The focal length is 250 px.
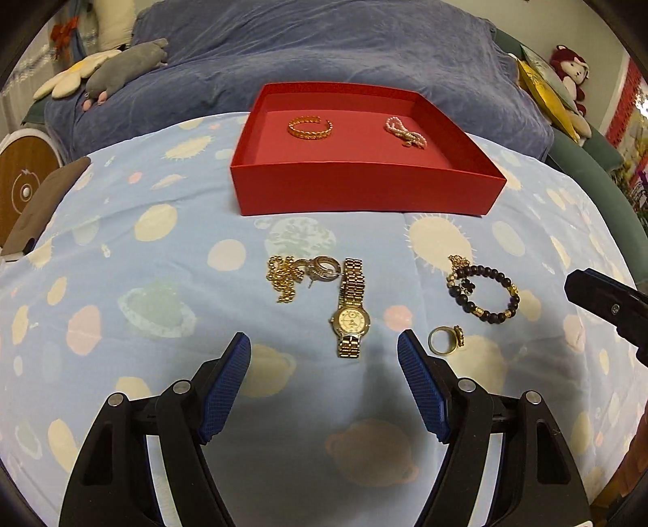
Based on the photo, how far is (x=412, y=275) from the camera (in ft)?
0.576

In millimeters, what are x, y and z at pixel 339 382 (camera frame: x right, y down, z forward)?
(8, 62, 132)

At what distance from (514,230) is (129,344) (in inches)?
14.56

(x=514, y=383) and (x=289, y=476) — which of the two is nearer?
(x=289, y=476)

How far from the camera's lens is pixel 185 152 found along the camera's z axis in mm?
251

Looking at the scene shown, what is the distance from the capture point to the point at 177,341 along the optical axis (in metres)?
0.135

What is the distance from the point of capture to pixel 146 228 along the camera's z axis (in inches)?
7.17

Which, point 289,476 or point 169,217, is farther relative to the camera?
point 169,217

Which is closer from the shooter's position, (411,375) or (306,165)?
(411,375)

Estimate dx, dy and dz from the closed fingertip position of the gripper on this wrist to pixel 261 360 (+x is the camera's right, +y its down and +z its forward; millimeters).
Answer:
(-37, 16, 5)

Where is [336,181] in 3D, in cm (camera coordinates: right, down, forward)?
(0.8, -6.7, 17.7)

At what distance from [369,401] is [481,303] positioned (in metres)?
0.115

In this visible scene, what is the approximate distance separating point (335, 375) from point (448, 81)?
1020mm

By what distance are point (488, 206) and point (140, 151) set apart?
44.3 cm

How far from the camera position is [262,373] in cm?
13.1

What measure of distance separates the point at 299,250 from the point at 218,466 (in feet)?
0.500

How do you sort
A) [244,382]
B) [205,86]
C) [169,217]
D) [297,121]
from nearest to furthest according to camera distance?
[244,382]
[169,217]
[297,121]
[205,86]

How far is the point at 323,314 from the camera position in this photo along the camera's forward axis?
0.508 feet

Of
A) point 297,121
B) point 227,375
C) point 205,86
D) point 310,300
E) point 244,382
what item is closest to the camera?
point 227,375

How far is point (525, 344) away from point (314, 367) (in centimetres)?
16.7

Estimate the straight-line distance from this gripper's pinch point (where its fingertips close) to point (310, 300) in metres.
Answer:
0.035

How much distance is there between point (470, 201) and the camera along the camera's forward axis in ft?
0.658

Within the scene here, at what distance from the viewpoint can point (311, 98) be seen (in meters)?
0.310

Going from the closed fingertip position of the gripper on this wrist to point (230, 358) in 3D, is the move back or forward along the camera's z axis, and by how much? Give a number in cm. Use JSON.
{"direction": "back", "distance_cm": 3.9}

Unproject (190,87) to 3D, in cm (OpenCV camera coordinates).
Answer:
(-42.7, -58.3, 54.2)

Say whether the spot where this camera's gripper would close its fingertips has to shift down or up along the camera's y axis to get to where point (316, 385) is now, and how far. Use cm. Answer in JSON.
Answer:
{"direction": "down", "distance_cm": 2.8}

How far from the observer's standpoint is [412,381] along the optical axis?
9.6 centimetres
